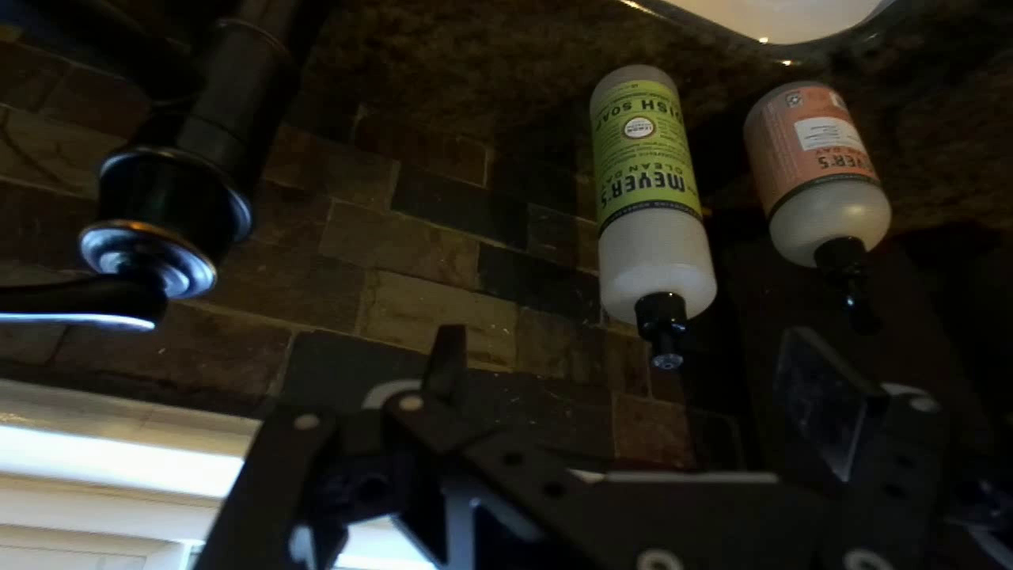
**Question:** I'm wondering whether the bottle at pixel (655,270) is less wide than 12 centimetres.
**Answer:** yes

